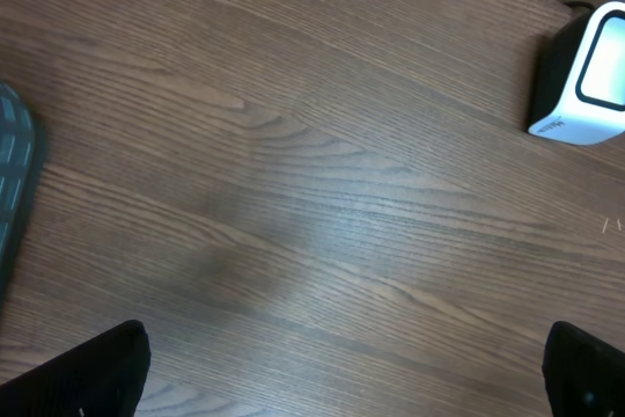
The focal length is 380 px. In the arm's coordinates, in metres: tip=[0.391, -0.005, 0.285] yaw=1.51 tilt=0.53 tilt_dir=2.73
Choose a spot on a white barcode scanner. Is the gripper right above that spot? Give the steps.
White barcode scanner: at (605, 51)
Where the gripper would land: (282, 253)
Error right in the image ≈ 0.300 m
Error up in the image ≈ 0.199 m
Image right, in the arm's axes = (cos(yaw), sin(yaw)) = (cos(1.51), sin(1.51)) = (0.061, 0.998)
Image up, in the arm's axes = (-sin(yaw), cos(yaw)) = (-0.998, 0.061)
Move = error right × image right + error up × image up = 0.300 × (0.061, 0.998) + 0.199 × (-0.998, 0.061) = (-0.180, 0.312) m
New position = tip + move = (0.391, -0.005) + (-0.180, 0.312) = (0.211, 0.307) m
Length of the move = √((-0.180)² + 0.312²) = 0.360 m
Lined up (within 0.02 m)? 0.360 ≥ 0.02, so no
